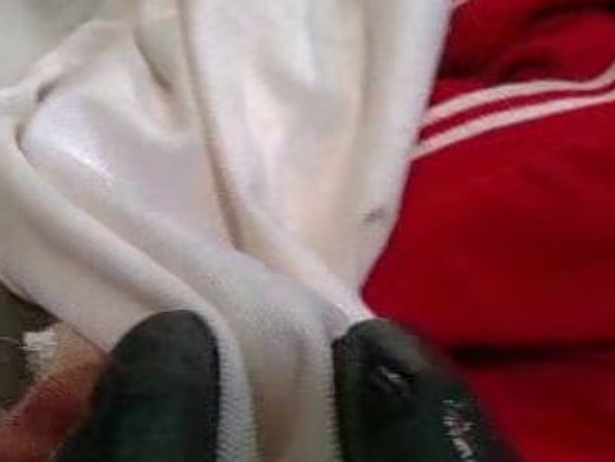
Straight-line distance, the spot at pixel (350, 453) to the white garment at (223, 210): 6.4 cm.
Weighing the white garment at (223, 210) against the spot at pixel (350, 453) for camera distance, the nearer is the spot at pixel (350, 453).
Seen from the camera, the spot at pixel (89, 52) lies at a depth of 17.5 cm.
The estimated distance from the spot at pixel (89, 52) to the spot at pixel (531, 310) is 10.9 cm.
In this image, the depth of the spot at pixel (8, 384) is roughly 14.0 cm.
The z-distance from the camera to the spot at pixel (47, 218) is 13.2 cm.
